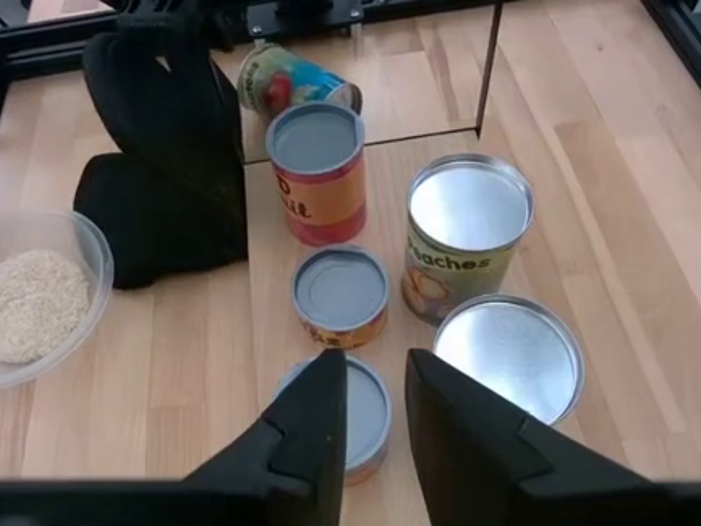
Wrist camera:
How far is the can at 468,199 from where the fingertips are? Give it in inches.
About 8.1 inches straight-line.
